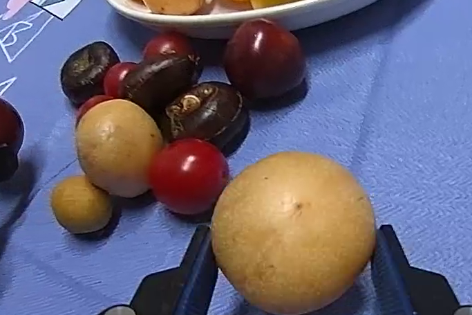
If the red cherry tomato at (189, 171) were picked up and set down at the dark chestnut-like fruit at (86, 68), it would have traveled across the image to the left.
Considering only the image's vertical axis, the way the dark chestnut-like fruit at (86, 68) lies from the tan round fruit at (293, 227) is up.
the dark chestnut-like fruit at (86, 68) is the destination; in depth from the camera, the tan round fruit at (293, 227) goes farther
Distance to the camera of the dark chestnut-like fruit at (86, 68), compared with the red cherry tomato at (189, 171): farther.
